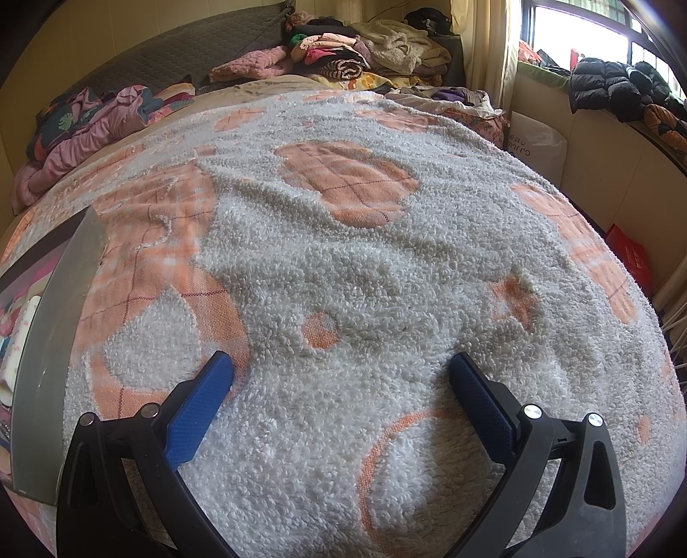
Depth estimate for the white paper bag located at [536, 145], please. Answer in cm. Roughly 87.1 cm
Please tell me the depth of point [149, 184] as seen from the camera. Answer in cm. Roughly 22.6 cm
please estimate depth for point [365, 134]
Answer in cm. Roughly 25.1 cm
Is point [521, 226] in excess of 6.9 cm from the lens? Yes
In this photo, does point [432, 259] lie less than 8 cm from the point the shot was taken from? No
